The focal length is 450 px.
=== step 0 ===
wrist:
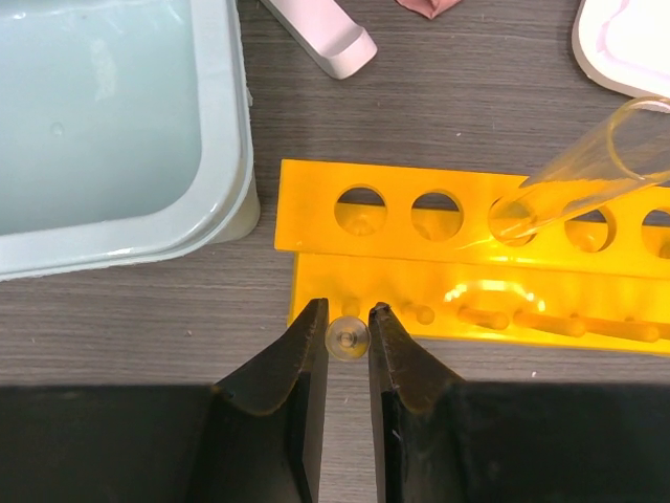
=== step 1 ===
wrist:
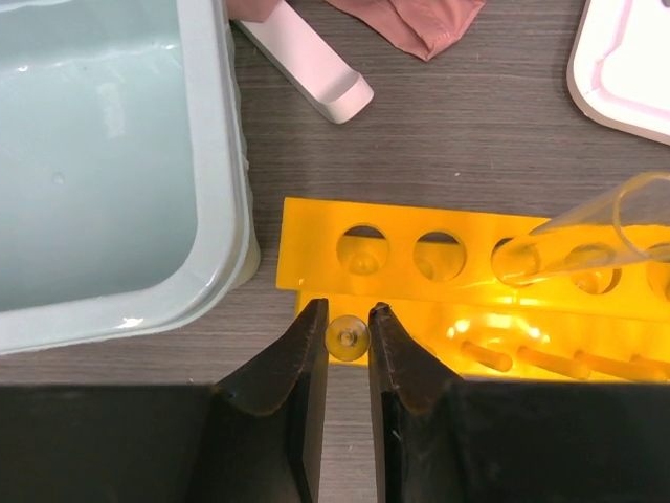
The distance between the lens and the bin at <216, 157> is fourteen centimetres.
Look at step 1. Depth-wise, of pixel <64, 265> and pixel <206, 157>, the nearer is pixel <206, 157>.
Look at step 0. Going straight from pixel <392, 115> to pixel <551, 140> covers ten centimetres.
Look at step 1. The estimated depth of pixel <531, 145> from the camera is twenty-eight centimetres.
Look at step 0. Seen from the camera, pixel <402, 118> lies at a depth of twenty-eight centimetres.
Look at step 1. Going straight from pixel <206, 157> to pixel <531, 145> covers twenty-two centimetres.
